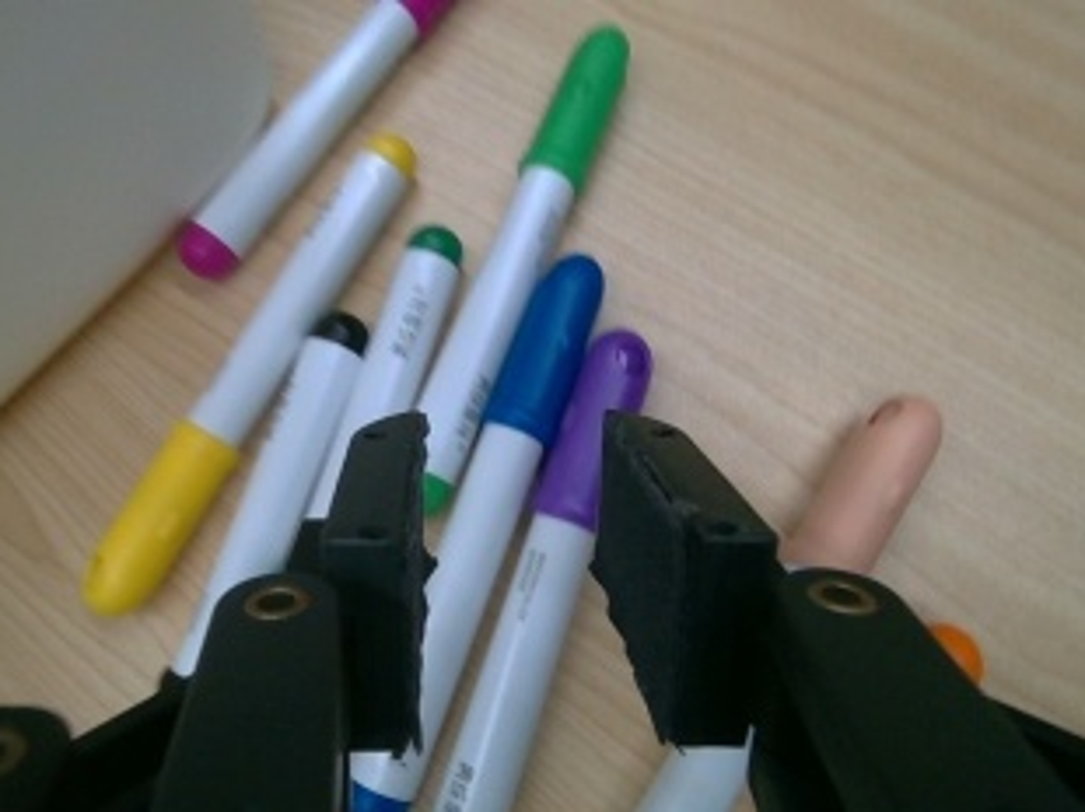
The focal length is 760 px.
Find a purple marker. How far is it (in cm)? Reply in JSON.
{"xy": [491, 750], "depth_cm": 15.7}
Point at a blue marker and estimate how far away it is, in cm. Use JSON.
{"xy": [544, 362], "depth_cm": 17.4}
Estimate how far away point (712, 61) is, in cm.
20.6
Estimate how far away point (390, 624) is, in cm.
7.4
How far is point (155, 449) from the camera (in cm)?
19.0
